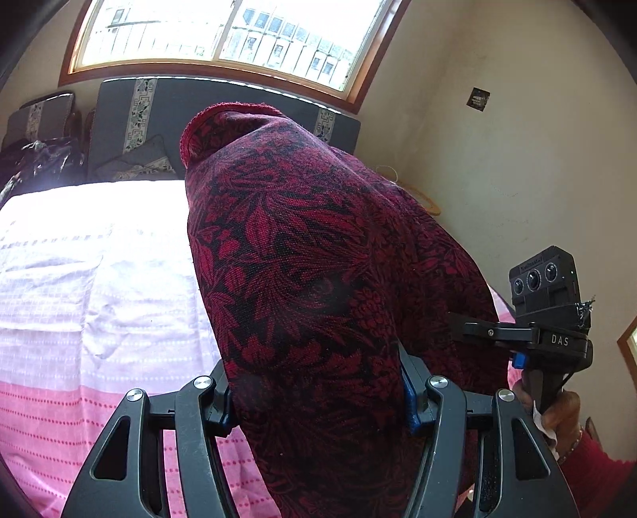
Prompt: How much distance separates the camera from the point at <497, 197> (cm)?
Response: about 131.1 cm

Prompt: How much farther from the camera is the point at <305, 81> than the point at <174, 254> (cm)?
Response: about 96.7 cm

Prompt: What's farther from the viewpoint: the point at <327, 422> or the point at <283, 98>?
Response: the point at <283, 98>

Prompt: How far away from the viewer does the point at <314, 129> sit (cm)?
Response: about 125.1 cm

Prompt: How far from the camera would you say the point at <369, 442> is (cm)?
Response: about 7.7 cm

